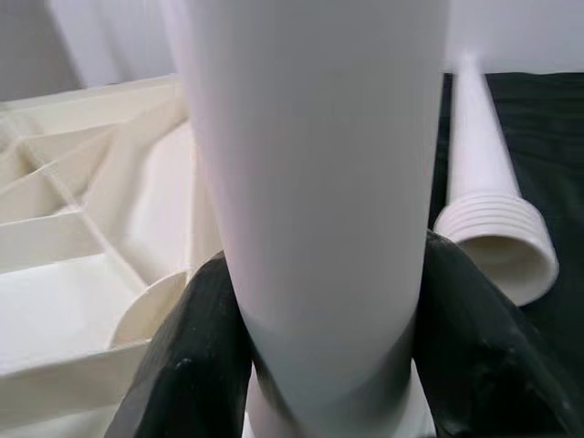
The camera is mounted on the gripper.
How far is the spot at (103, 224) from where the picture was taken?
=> Somewhere near 232 millimeters.
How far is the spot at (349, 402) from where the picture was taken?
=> Somewhere near 65 millimeters.
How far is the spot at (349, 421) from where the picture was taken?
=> Somewhere near 67 millimeters.
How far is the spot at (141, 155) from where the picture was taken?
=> Somewhere near 344 millimeters.
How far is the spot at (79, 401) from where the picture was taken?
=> Somewhere near 130 millimeters.
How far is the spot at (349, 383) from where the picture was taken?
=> Somewhere near 63 millimeters.
